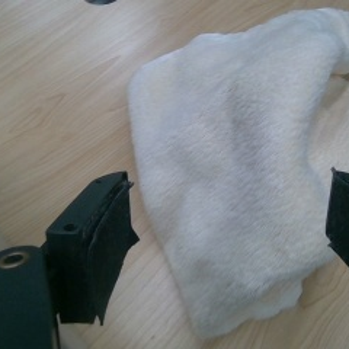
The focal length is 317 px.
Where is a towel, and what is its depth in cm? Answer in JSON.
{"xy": [252, 166], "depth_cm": 18.5}
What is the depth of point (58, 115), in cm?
29.2
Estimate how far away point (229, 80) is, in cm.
20.5
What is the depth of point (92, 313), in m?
0.071
